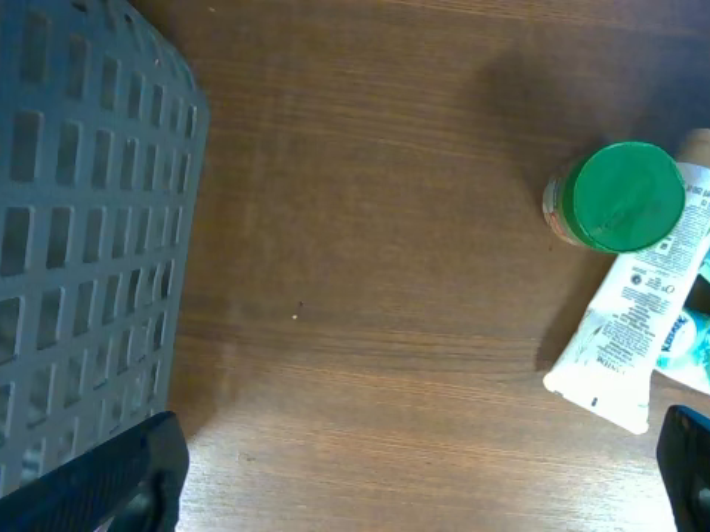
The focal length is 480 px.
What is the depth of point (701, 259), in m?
0.317
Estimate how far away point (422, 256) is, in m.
0.368
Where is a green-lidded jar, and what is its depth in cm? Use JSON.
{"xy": [613, 204], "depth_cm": 27.8}
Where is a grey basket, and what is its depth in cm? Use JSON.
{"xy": [80, 116], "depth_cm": 20.3}
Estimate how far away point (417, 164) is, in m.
0.361
